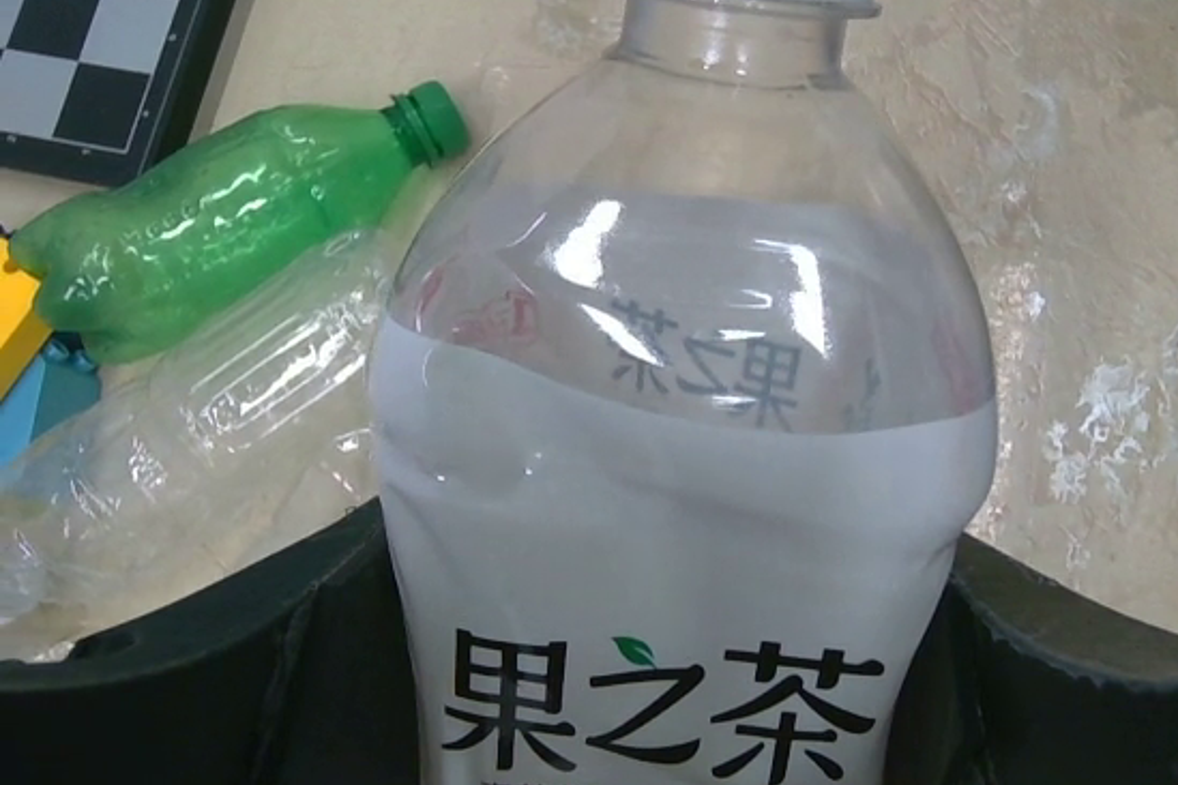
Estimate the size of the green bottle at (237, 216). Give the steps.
Real span ≈ 16.2 cm
Edges: (38, 312), (458, 111)
Span in the image = √((458 - 38)² + (312 - 111)²) = 466 px
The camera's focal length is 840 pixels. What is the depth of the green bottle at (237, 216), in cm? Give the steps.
Distance from the camera = focal length × real span / span in the image = 840 × 16.2 / 466 = 29.2 cm
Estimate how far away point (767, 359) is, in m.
0.080
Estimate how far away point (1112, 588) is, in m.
0.296
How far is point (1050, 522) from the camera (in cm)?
30.2
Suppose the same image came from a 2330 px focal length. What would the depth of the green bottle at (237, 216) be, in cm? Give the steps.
Distance from the camera = focal length × real span / span in the image = 2330 × 16.2 / 466 = 81.0 cm
